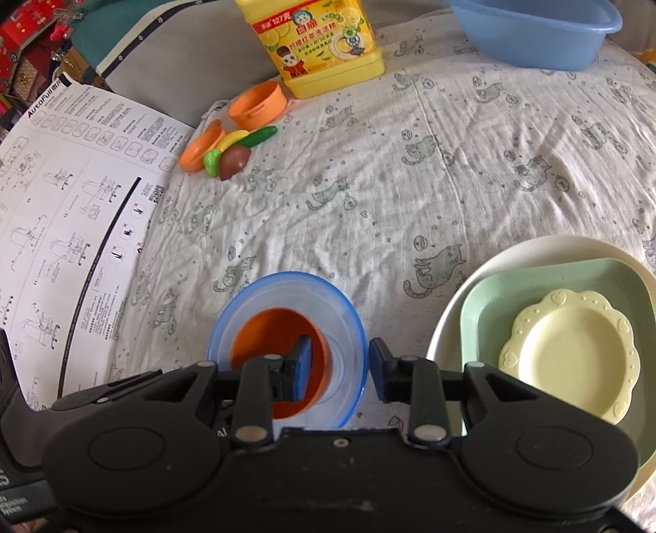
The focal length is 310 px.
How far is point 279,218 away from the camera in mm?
300

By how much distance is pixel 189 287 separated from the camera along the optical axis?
313 mm

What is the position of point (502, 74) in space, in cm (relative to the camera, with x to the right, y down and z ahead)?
(20.0, -24.2, 27.7)

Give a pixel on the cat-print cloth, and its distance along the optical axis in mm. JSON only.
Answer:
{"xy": [410, 185], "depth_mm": 260}

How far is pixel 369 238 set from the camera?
24.8 centimetres

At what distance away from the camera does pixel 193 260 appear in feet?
1.080

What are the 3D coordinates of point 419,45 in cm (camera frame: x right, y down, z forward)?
(12.0, -34.0, 35.6)

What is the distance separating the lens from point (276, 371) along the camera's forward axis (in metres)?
0.096

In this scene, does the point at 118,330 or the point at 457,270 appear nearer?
the point at 457,270

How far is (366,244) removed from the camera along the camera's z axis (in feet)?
0.807

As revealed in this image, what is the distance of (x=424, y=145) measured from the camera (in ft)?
0.904

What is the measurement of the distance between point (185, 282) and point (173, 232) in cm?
11.5

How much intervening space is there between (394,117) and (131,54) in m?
0.644

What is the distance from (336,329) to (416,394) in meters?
0.080

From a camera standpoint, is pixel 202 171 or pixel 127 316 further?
pixel 202 171

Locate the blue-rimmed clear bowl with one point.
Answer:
(347,347)

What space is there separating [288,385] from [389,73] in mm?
414

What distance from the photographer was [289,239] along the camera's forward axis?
0.282m

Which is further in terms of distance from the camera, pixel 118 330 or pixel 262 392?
pixel 118 330
